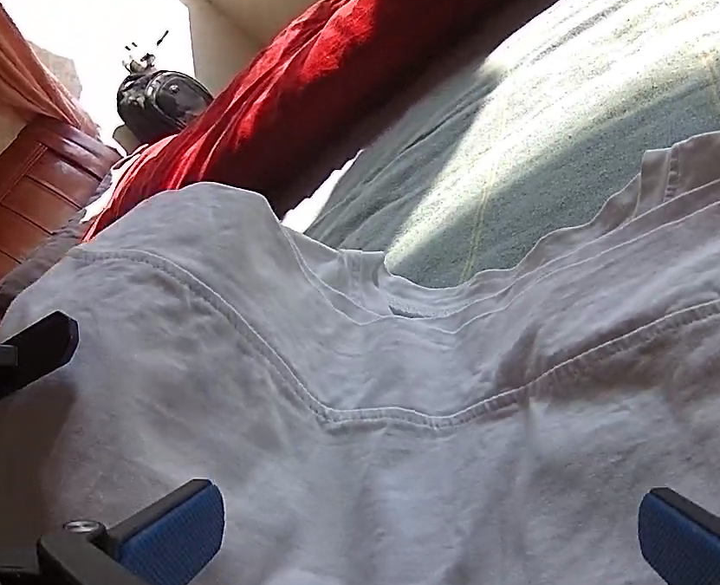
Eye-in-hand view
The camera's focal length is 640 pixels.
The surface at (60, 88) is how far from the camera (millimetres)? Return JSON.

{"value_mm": 1785}

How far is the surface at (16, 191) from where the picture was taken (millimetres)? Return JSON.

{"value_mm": 1599}

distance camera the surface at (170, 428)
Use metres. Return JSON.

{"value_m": 0.217}

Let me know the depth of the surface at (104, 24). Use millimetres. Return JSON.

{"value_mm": 2179}

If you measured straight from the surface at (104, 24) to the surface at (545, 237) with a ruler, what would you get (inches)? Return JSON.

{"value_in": 94.0}

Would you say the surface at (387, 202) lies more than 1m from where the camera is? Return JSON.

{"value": false}

